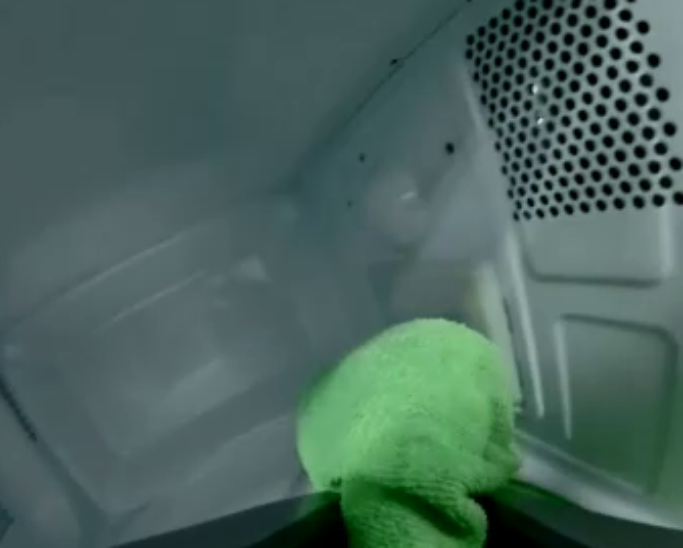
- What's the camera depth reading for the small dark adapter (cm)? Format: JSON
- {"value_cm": null}
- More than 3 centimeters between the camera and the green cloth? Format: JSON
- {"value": true}
